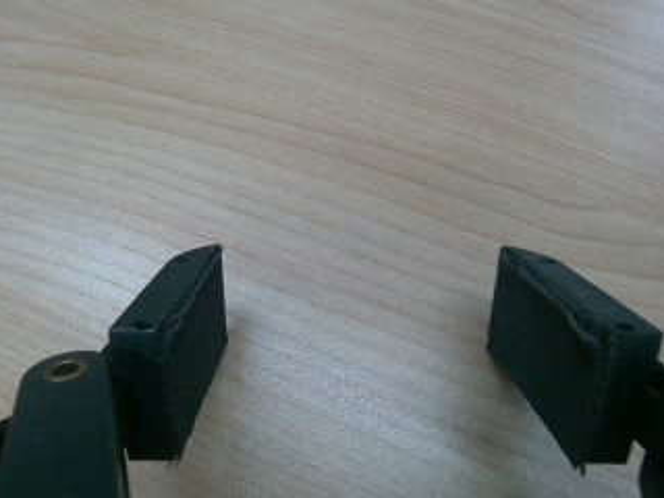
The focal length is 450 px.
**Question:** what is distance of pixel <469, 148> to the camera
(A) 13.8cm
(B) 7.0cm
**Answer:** (A) 13.8cm

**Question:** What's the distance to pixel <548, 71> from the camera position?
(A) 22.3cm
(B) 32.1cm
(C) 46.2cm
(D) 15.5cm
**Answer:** (D) 15.5cm

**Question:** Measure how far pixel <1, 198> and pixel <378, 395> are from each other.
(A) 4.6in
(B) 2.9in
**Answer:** (A) 4.6in

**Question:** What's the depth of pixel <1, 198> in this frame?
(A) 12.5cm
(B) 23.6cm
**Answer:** (A) 12.5cm

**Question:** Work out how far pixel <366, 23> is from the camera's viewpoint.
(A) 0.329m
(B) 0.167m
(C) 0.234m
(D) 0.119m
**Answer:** (B) 0.167m

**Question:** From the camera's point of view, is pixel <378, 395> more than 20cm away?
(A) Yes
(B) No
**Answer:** (B) No

